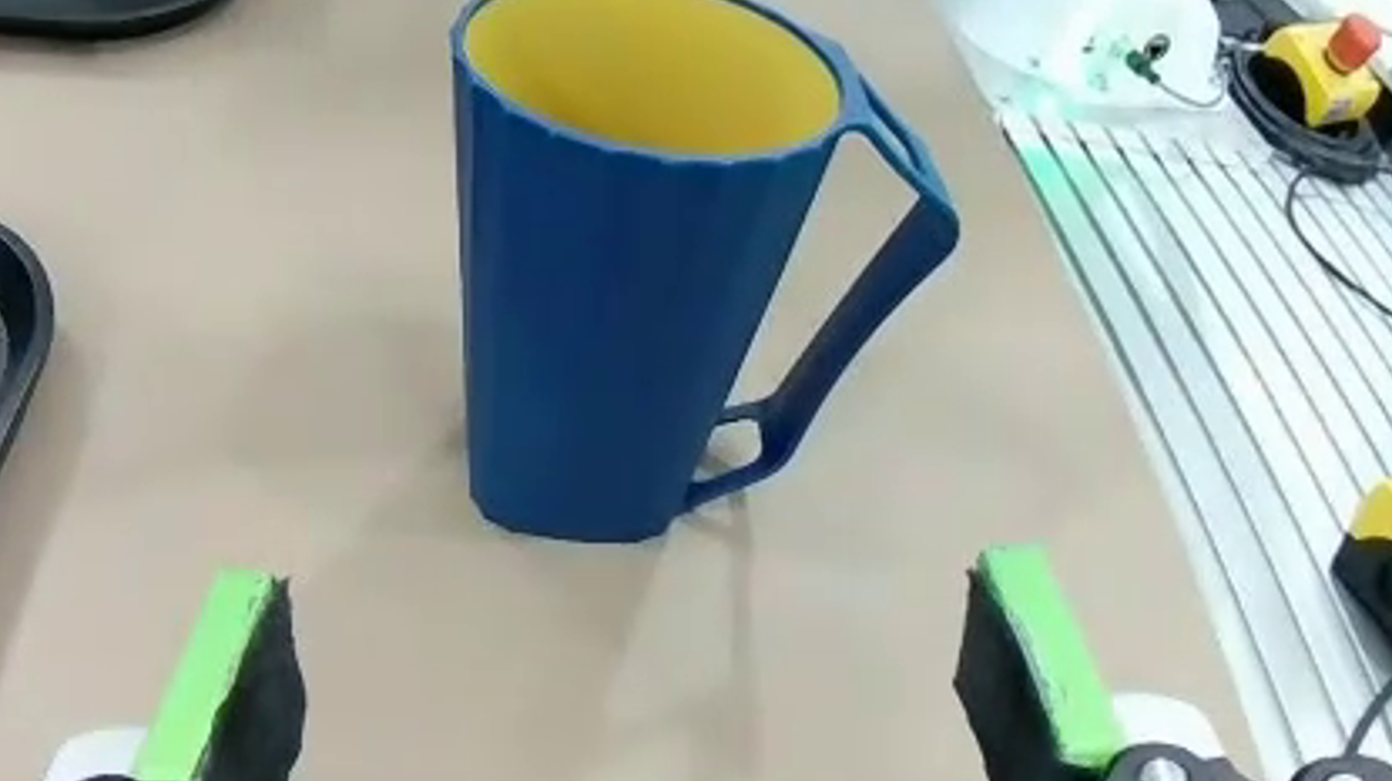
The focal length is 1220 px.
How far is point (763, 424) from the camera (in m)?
0.293
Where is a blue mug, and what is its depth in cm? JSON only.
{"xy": [642, 186], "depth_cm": 20.5}
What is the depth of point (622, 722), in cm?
24.3
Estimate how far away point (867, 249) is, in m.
0.397
